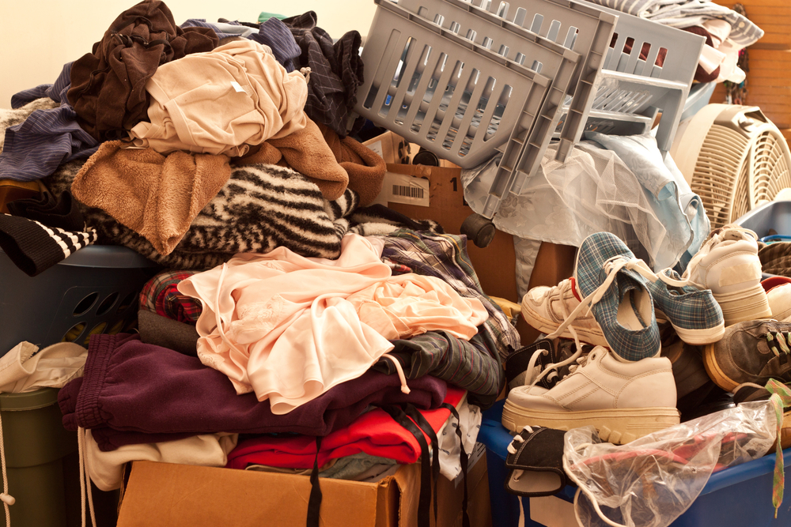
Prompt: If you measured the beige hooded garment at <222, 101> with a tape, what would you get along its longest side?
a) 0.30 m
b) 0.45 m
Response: a

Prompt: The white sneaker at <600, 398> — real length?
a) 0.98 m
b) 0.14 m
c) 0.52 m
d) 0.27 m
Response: d

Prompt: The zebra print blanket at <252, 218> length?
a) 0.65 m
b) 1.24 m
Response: a

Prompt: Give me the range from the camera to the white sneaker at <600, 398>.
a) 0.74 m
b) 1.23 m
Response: b

